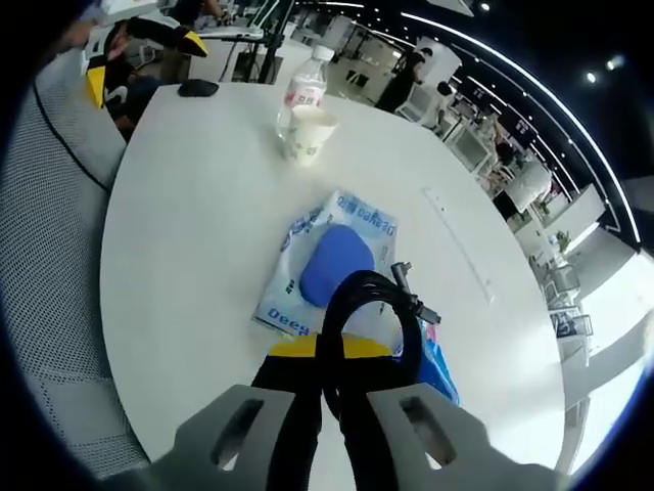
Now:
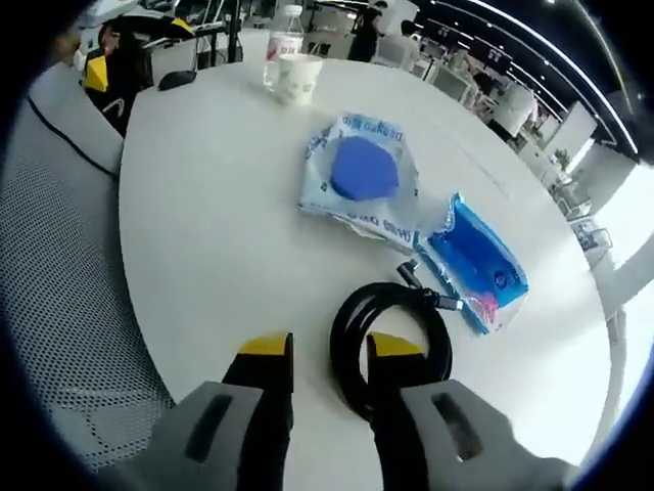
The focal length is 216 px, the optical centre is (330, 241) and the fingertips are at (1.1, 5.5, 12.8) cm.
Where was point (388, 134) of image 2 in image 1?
[381, 226]
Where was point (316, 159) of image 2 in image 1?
[292, 250]
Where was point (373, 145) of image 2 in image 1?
[358, 240]
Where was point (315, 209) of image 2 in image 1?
[269, 320]
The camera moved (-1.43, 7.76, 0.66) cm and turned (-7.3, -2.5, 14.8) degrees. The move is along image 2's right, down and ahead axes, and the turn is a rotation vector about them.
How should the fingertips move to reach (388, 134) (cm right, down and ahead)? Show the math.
In image 1: (381, 226)
Lens distortion: too large to triangulate
Depth by eye ≈ 27.6 cm
Right of the camera ≈ 8.4 cm
Down from the camera ≈ -15.4 cm
From the fingertips = (right, down, depth) - fingertips = (8.4, -15.4, 27.6) - (1.1, 5.5, 12.8) = (7.3, -20.9, 14.8) cm
Between the fingers? no
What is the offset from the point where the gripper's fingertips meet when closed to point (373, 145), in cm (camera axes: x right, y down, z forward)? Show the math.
In image 1: (358, 240)
Lens distortion: too large to triangulate
Depth by eye ≈ 25.2 cm
Right of the camera ≈ 5.5 cm
Down from the camera ≈ -12.2 cm
From the fingertips = (right, down, depth) - fingertips = (5.5, -12.2, 25.2) - (1.1, 5.5, 12.8) = (4.4, -17.7, 12.4) cm
Between the fingers? no
